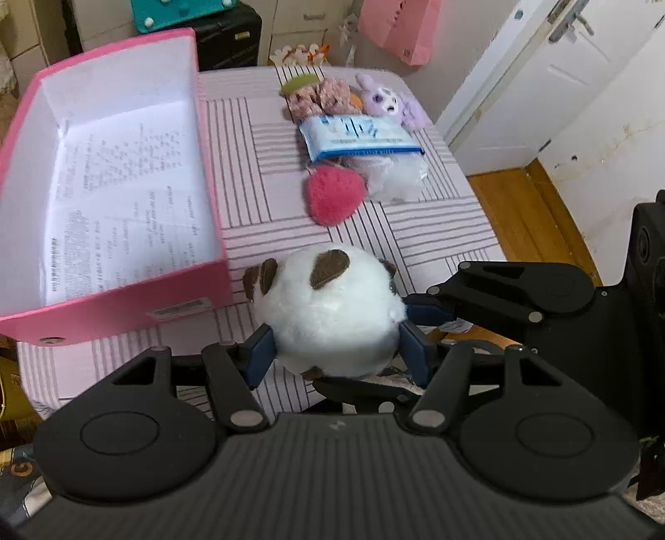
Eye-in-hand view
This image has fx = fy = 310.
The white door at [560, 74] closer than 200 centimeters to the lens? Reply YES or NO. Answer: YES
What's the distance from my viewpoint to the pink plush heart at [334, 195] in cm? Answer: 29.6
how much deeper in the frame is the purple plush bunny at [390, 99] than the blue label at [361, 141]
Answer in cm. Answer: 6.9
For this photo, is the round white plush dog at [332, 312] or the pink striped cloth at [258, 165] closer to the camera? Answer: round white plush dog
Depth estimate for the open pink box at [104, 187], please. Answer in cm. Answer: 26.3
